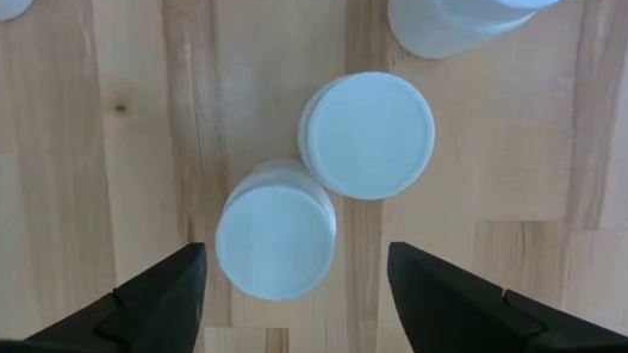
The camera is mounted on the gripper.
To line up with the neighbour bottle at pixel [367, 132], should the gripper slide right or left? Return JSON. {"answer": "right"}
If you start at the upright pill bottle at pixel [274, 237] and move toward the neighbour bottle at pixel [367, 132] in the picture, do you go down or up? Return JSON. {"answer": "up"}
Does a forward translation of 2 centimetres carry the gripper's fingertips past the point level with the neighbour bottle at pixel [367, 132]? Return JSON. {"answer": true}
